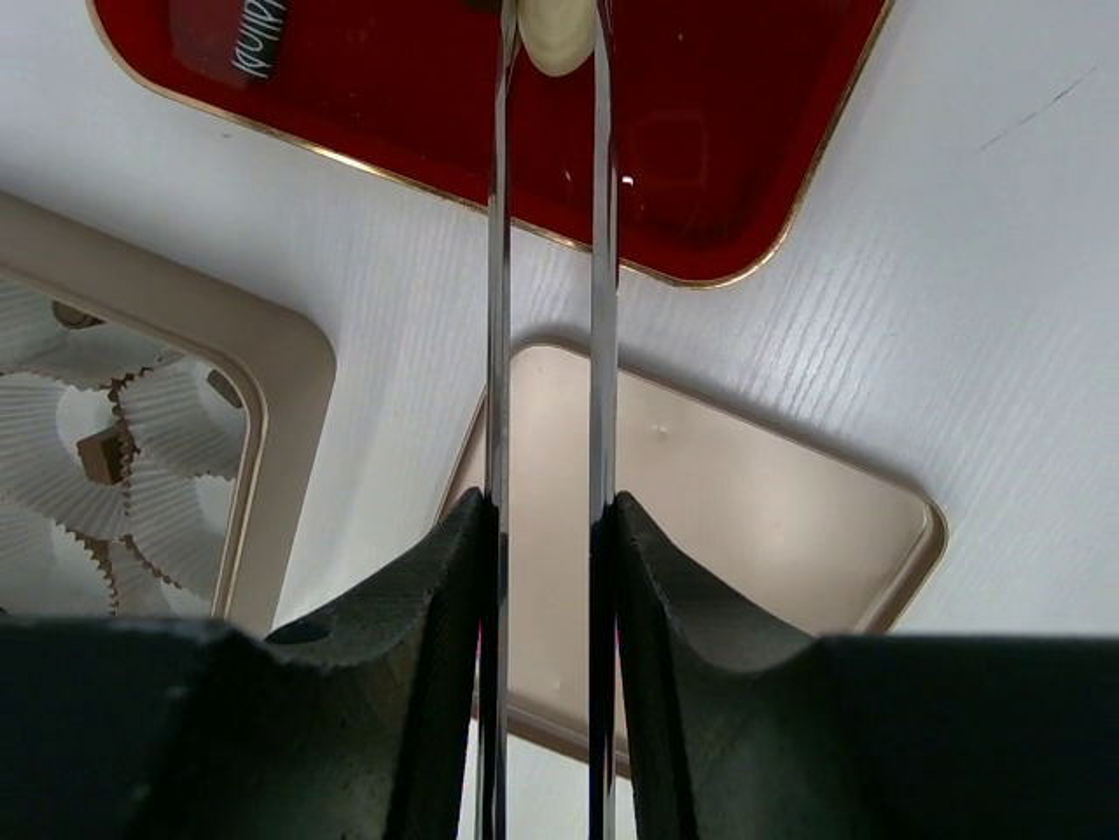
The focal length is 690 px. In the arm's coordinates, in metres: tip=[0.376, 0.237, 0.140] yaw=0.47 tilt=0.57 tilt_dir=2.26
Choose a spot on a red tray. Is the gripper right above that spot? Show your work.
Red tray: at (731, 88)
Spot straight below the gripper: (598, 369)
Gap right in the picture ≈ 0.041 m
Gap up in the picture ≈ 0.097 m
Picture right, in the arm's axes = (cos(yaw), sin(yaw)) = (cos(0.47), sin(0.47)) = (0.892, 0.453)
Picture up, in the arm's axes = (-sin(yaw), cos(yaw)) = (-0.453, 0.892)
Move = gap right × picture right + gap up × picture up = 0.041 × (0.892, 0.453) + 0.097 × (-0.453, 0.892) = (-0.007, 0.105) m
New position = tip + move = (0.376, 0.237) + (-0.007, 0.105) = (0.369, 0.342) m
Distance to move = √((-0.007)² + 0.105²) = 0.105 m
Lined up (within 0.02 m)? 0.105 ≥ 0.02, so no
